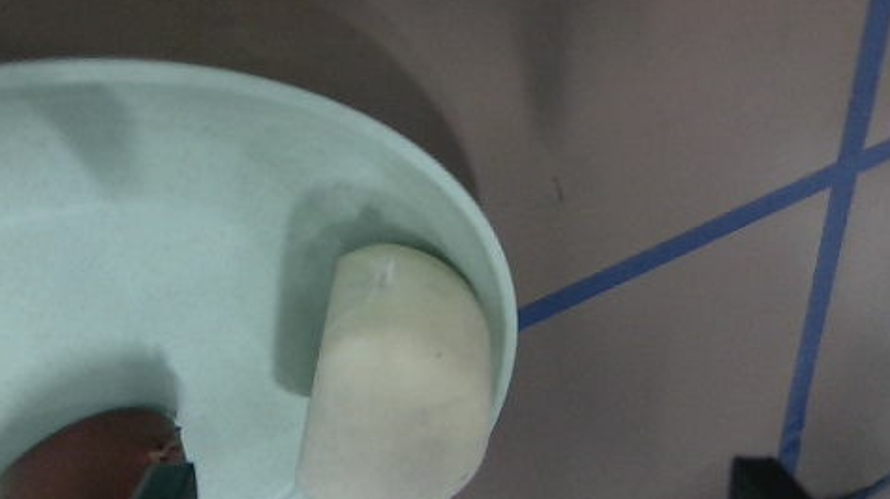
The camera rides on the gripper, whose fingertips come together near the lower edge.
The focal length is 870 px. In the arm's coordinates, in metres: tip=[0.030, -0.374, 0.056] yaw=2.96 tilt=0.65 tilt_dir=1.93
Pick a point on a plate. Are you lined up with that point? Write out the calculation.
Plate: at (44, 242)
Spot straight below the gripper: (406, 383)
Offset right in the image: about -0.061 m
Offset up in the image: about 0.029 m
Image right, in the arm's axes = (cos(yaw), sin(yaw)) = (cos(2.96), sin(2.96)) = (-0.984, 0.181)
Image up, in the arm's axes = (-sin(yaw), cos(yaw)) = (-0.181, -0.984)
Move = offset right * image right + offset up * image up = -0.061 * (-0.984, 0.181) + 0.029 * (-0.181, -0.984) = (0.055, -0.040) m
New position = tip + move = (0.030, -0.374) + (0.055, -0.040) = (0.085, -0.414) m
Length of the move = sqrt(0.055^2 + (-0.040)^2) = 0.068 m
Lined up (within 0.02 m)? 0.068 >= 0.02, so no
